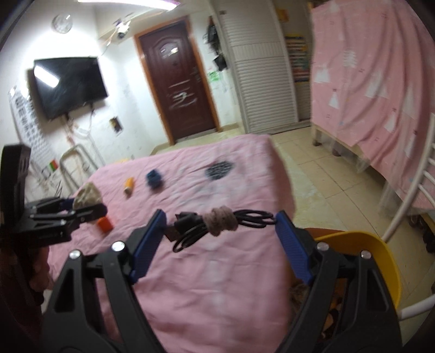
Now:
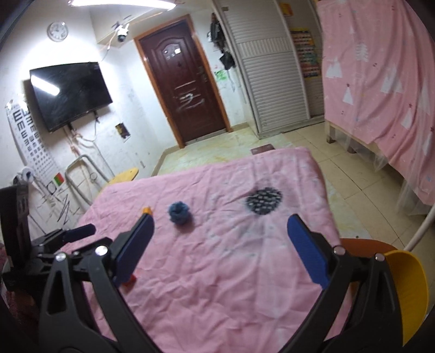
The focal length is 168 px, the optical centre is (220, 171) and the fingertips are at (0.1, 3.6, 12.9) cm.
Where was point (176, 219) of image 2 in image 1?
[151, 182]
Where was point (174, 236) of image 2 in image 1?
[148, 196]
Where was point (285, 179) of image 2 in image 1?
[240, 155]
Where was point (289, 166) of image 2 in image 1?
[247, 146]
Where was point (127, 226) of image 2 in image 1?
[113, 193]
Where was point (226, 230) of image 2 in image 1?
[186, 189]
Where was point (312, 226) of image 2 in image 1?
[253, 187]
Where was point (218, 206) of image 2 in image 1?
[184, 174]
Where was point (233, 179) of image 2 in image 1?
[200, 156]
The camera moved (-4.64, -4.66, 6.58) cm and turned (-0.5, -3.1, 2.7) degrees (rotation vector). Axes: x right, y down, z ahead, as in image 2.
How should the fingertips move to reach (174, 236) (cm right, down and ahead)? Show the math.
In image 1: (148, 196)
Lens distortion: too large to triangulate
Depth by eye ~ 22.2 cm
Right of the camera ~ -6.5 cm
Down from the camera ~ 9.5 cm
Offset = (right, down, depth) - fingertips = (-6.5, 9.5, 22.2) - (0.1, 3.6, 12.9) = (-6.6, 5.9, 9.3) cm
Between the fingers? no
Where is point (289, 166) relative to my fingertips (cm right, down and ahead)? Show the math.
In image 1: (247, 146)
Lens distortion: too large to triangulate
Depth by eye ~ 26.5 cm
Right of the camera ~ 11.6 cm
Down from the camera ~ -0.9 cm
Offset = (right, down, depth) - fingertips = (11.6, -0.9, 26.5) - (0.1, 3.6, 12.9) = (11.5, -4.5, 13.6) cm
Between the fingers? no
